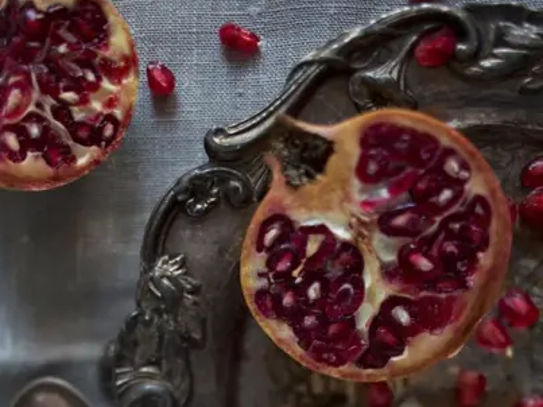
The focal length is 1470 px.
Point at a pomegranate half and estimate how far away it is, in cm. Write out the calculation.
Location: (376, 244)
Edges: (290, 355), (460, 136)
Size in pixels = sqrt((460 - 290)^2 + (355 - 136)^2) = 277 px
True size ≈ 8.0 cm
Depth = focal length * true size / size in pixels = 1470 * 8.0 / 277 = 42.5 cm
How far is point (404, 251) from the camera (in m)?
0.427
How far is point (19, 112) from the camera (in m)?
0.449
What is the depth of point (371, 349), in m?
0.430
